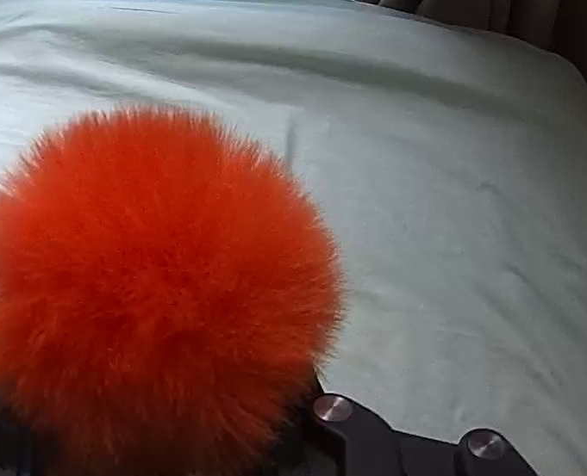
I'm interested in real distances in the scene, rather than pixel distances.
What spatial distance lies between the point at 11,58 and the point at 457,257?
1.980 feet

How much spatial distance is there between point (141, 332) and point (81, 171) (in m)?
0.03

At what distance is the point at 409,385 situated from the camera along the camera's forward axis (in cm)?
42.5

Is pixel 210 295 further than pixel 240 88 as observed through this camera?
No

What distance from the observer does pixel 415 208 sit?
1.698 ft

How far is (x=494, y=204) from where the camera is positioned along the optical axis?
0.52 m

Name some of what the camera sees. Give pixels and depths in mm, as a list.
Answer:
- orange pompom (150, 302): 73 mm

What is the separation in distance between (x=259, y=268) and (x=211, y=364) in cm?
1.7

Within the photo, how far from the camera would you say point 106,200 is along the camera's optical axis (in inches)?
3.09

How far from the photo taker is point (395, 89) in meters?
0.59

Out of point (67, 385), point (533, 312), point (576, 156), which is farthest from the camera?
point (576, 156)

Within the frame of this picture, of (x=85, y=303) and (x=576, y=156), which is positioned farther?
(x=576, y=156)

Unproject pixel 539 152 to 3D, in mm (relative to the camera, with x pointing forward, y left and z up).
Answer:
(554, -286, 84)

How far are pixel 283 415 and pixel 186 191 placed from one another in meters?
0.04

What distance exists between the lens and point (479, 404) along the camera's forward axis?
416mm

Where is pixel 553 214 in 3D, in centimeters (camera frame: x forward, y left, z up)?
(51.5, -28.0, 1.5)

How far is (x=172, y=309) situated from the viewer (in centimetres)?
7.4

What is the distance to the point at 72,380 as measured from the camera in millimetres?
69
